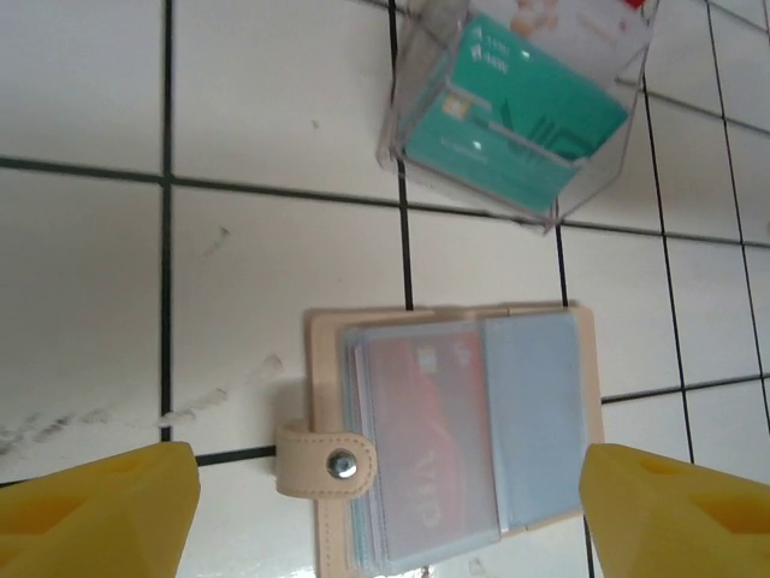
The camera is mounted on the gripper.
In this shot, the vertical image direction of the card holder at <325, 463> with respect to the red credit card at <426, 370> is down.
Relative to the red credit card, the gripper is on the left.
Best lateral move for the gripper to clear the card holder at <325, 463>: right.
